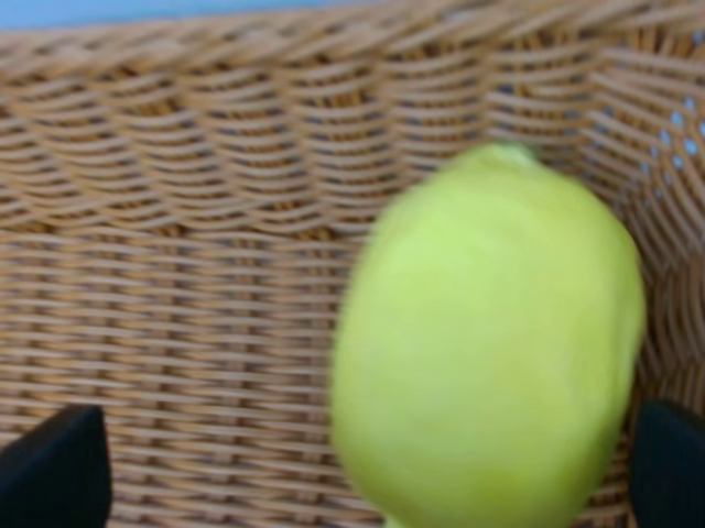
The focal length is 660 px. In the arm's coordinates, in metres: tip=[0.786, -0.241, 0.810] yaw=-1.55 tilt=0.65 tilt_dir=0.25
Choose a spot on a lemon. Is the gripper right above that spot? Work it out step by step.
Lemon: at (485, 342)
Going straight down, the gripper lands at: (377, 439)
Gap right in the picture ≈ 0.020 m
Gap up in the picture ≈ 0.017 m
Picture right, in the arm's axes = (cos(yaw), sin(yaw)) = (cos(-1.55), sin(-1.55)) = (0.021, -1.000)
Picture up, in the arm's axes = (-sin(yaw), cos(yaw)) = (1.000, 0.021)
Move = gap right × picture right + gap up × picture up = 0.020 × (0.021, -1.000) + 0.017 × (1.000, 0.021) = (0.017, -0.020) m
Target = tip + move = (0.786, -0.241) + (0.017, -0.020) = (0.803, -0.261) m
Distance to move = √(0.017² + (-0.020)²) = 0.026 m
Lined up (within 0.02 m)? 0.026 ≥ 0.02, so no
